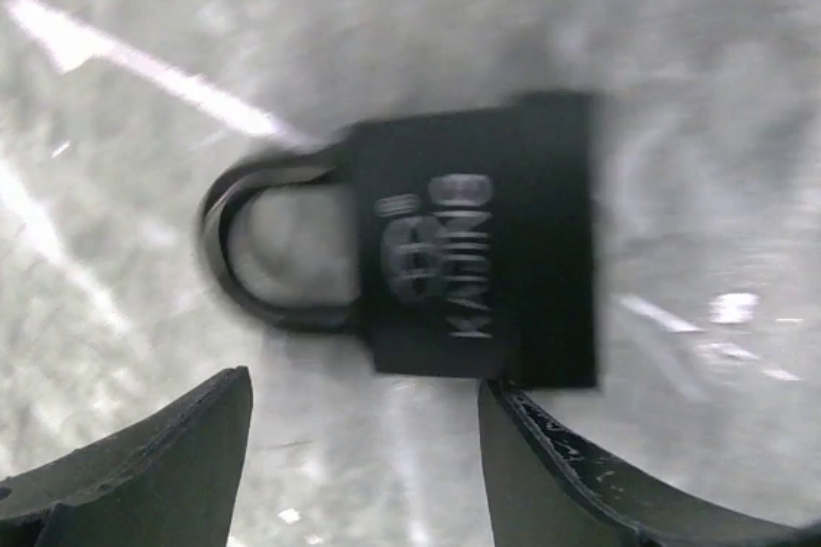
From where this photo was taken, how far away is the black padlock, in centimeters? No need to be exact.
about 12 cm
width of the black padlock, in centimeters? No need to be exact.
about 5 cm
